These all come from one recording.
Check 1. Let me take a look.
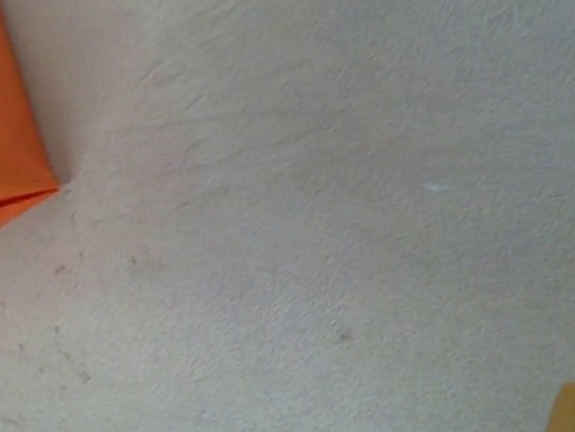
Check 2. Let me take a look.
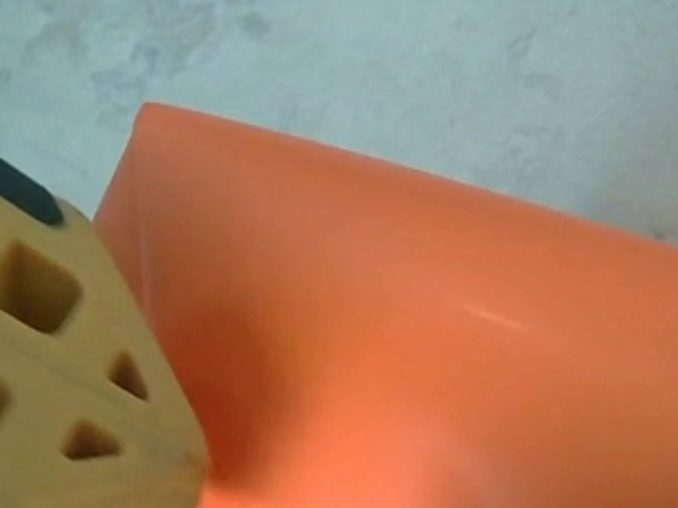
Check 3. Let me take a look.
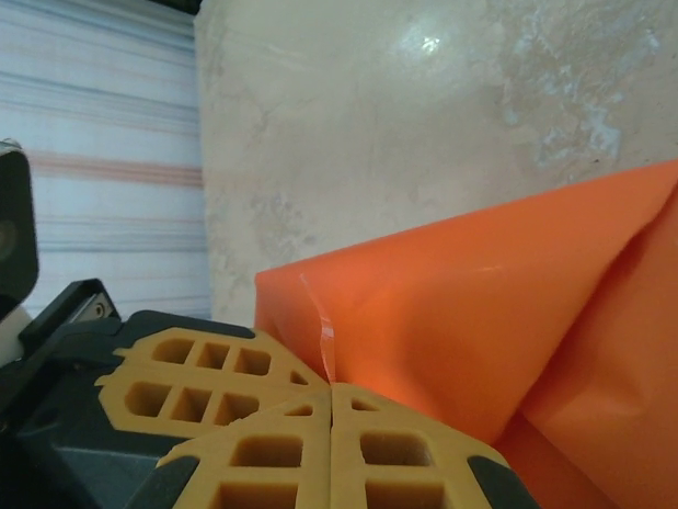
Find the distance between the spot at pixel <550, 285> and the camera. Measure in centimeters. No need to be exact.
8 cm
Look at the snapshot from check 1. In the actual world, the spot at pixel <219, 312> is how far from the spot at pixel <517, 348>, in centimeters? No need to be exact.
7 cm
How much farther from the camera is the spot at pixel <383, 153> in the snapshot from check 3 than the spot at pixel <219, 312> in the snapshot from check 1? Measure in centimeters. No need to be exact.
18 cm
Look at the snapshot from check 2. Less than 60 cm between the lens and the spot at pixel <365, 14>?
Yep
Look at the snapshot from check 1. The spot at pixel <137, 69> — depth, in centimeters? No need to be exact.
16 cm
